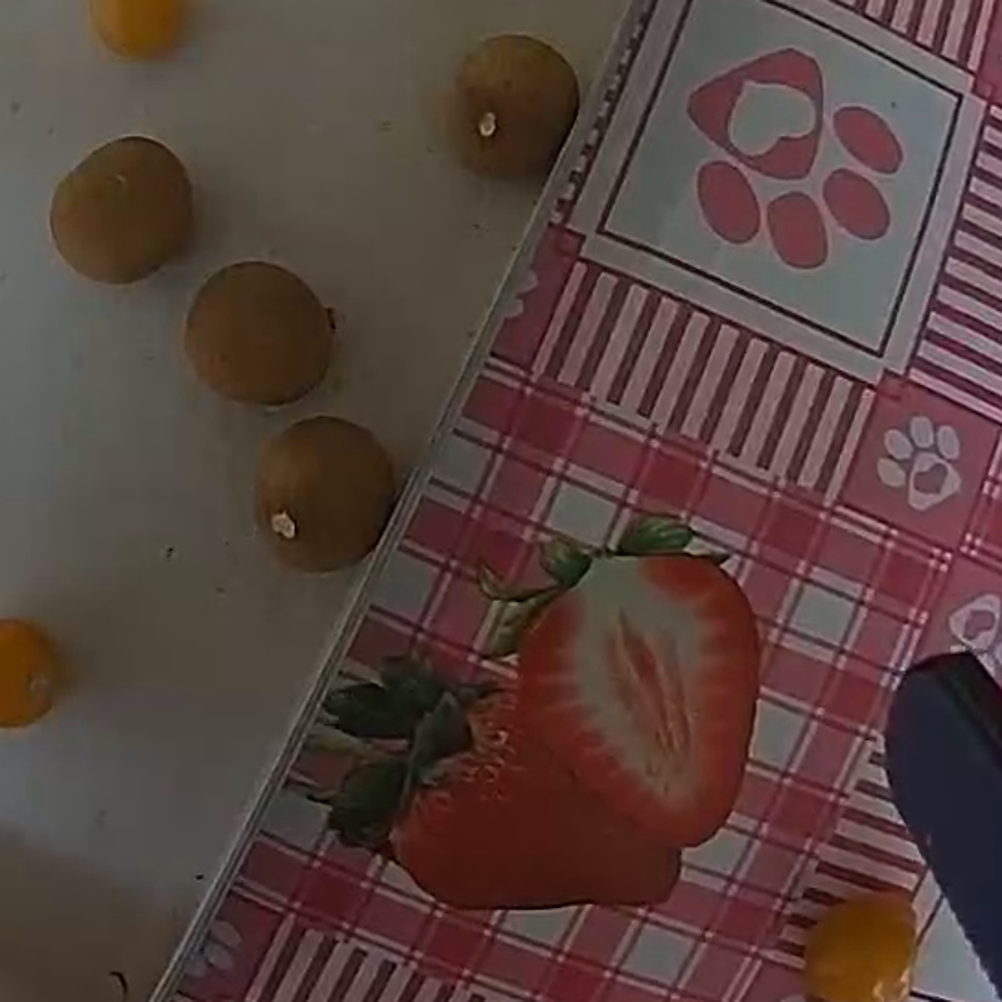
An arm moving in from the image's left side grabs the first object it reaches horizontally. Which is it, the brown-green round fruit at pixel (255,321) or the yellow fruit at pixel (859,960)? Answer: The brown-green round fruit.
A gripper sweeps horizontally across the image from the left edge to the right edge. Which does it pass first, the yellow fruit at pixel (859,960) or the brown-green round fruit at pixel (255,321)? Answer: The brown-green round fruit.
